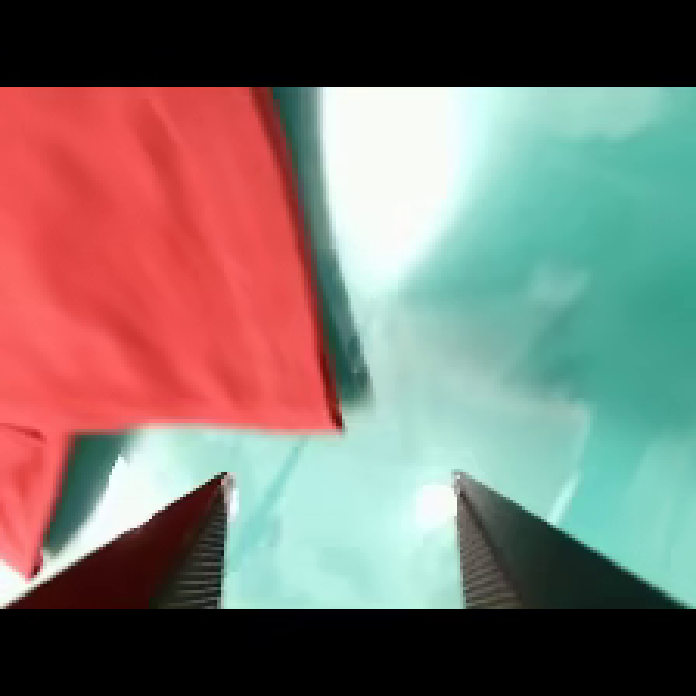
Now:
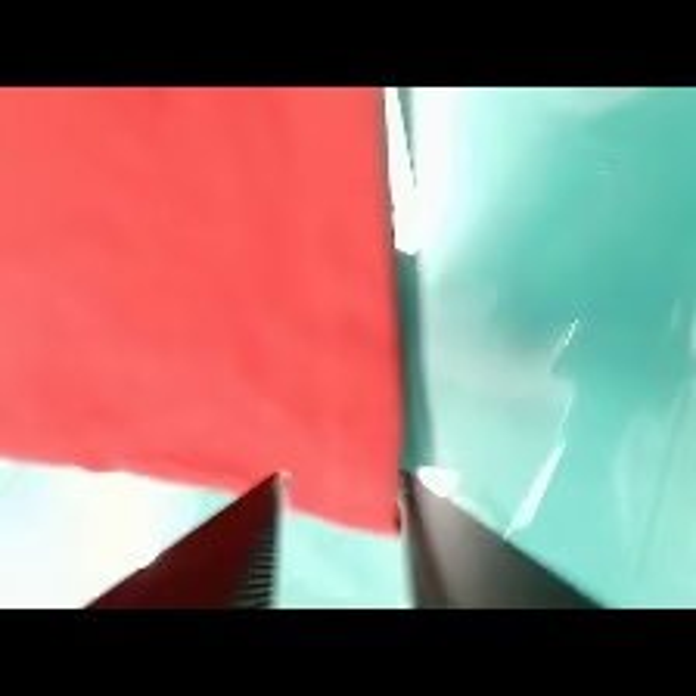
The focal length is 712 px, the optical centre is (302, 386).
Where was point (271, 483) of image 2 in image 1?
on the gripper
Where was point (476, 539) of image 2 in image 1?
on the gripper
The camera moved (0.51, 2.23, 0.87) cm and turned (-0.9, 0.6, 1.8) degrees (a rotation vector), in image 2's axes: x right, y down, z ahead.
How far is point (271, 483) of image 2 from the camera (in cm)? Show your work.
Same point in image 1: it moves with the camera, so can't triangulate
Estimated depth: about 16.0 cm
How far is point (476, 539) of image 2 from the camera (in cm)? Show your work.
Same point in image 1: it moves with the camera, so can't triangulate
Estimated depth: about 12.6 cm
